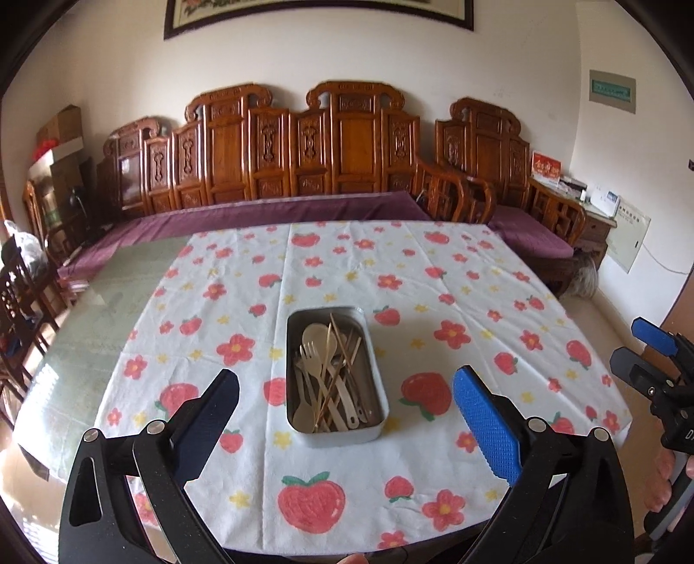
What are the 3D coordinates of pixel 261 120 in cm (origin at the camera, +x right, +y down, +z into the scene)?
(-44.6, -92.0, 113.4)

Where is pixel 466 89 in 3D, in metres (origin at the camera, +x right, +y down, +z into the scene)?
(0.709, -1.215, 1.101)

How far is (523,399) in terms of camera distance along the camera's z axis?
0.341 metres

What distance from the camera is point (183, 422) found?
69 millimetres

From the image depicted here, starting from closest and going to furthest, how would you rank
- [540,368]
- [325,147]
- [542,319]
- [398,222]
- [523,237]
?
1. [540,368]
2. [542,319]
3. [398,222]
4. [523,237]
5. [325,147]

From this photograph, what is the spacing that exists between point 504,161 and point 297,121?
1.244 meters

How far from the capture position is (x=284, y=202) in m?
1.247

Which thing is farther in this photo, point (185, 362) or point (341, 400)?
point (185, 362)

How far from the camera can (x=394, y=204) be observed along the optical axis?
48.05 inches

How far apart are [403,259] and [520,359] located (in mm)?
363

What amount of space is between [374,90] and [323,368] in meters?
1.399

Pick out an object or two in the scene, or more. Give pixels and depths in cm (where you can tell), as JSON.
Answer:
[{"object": "glass-topped table", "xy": [100, 321]}, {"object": "strawberry-print cloth", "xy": [434, 278], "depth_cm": 59.0}, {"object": "carved wooden bench", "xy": [347, 143], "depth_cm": 123.7}, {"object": "metal tray", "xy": [338, 436], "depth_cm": 27.7}]

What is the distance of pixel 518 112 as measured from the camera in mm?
1149

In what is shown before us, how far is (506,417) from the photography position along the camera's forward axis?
0.236ft

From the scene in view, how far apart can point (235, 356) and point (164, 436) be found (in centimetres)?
37.7

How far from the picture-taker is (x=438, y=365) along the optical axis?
0.404 m

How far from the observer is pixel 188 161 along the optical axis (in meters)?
1.175

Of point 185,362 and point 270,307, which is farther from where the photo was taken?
point 270,307
